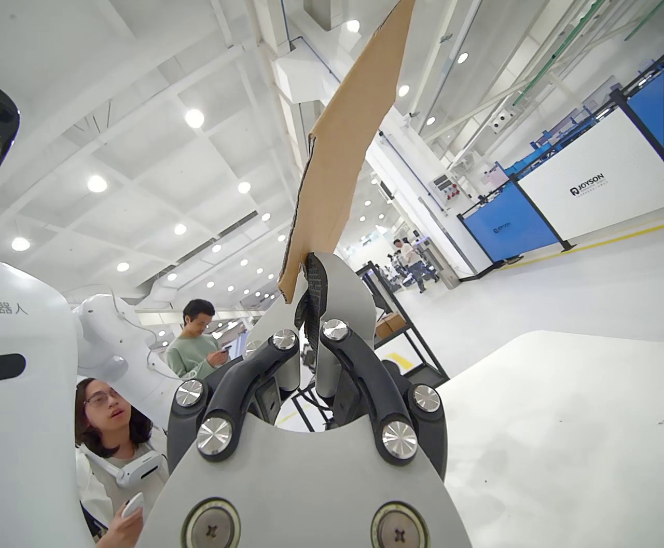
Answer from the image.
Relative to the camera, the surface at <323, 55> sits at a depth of 9 feet.
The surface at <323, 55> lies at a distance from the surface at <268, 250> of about 13 feet.
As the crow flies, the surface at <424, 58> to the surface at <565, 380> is 16 feet.
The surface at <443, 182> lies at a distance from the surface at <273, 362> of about 14 feet.
